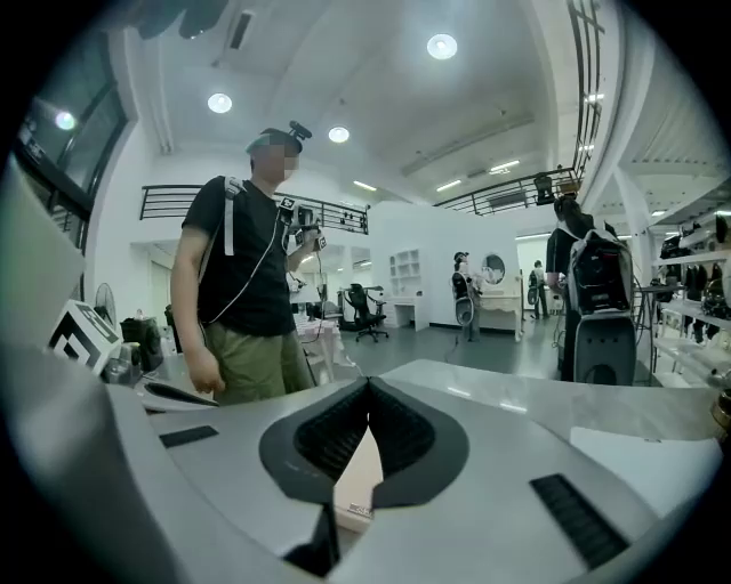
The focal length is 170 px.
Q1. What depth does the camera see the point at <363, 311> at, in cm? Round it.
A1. around 322 centimetres

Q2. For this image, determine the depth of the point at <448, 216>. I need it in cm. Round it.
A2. around 332 centimetres

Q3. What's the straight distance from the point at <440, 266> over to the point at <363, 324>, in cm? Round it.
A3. around 208 centimetres

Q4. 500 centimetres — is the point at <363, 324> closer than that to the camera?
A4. yes

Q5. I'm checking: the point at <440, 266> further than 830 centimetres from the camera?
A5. no

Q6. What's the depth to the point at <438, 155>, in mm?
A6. around 5103 millimetres

